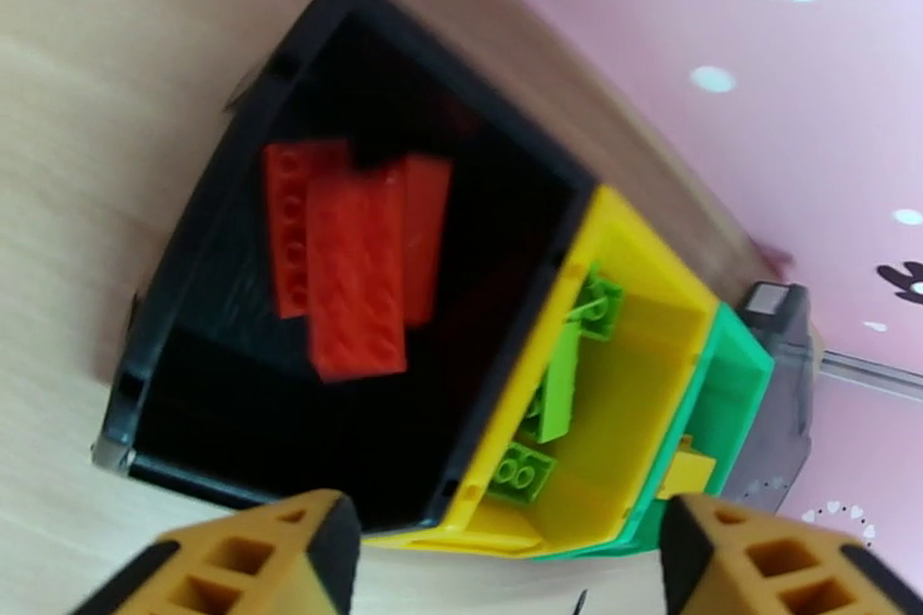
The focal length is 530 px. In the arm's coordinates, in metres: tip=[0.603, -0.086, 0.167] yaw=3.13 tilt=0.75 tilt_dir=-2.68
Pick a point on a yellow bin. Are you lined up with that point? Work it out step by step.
Yellow bin: at (639, 396)
Going straight down, the gripper lands at: (280, 333)
Error right in the picture ≈ 0.163 m
Error up in the picture ≈ -0.050 m
Picture right, in the arm's axes = (cos(yaw), sin(yaw)) = (cos(3.13), sin(3.13)) = (-1.000, 0.012)
Picture up, in the arm's axes = (-sin(yaw), cos(yaw)) = (-0.012, -1.000)
Move = error right · picture right + error up · picture up = 0.163 · (-1.000, 0.012) + (-0.050) · (-0.012, -1.000) = (-0.162, 0.052) m
New position = tip + move = (0.603, -0.086) + (-0.162, 0.052) = (0.441, -0.034) m
Distance to move = √((-0.162)² + 0.052²) = 0.170 m
Lined up (within 0.02 m)? 0.170 ≥ 0.02, so no
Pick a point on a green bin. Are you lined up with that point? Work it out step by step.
Green bin: at (743, 380)
Going straight down, the gripper lands at: (280, 333)
Error right in the picture ≈ 0.287 m
Error up in the picture ≈ -0.076 m
Picture right, in the arm's axes = (cos(yaw), sin(yaw)) = (cos(3.13), sin(3.13)) = (-1.000, 0.012)
Picture up, in the arm's axes = (-sin(yaw), cos(yaw)) = (-0.012, -1.000)
Move = error right · picture right + error up · picture up = 0.287 · (-1.000, 0.012) + (-0.076) · (-0.012, -1.000) = (-0.286, 0.079) m
New position = tip + move = (0.603, -0.086) + (-0.286, 0.079) = (0.317, -0.007) m
Distance to move = √((-0.286)² + 0.079²) = 0.297 m
Lined up (within 0.02 m)? 0.297 ≥ 0.02, so no
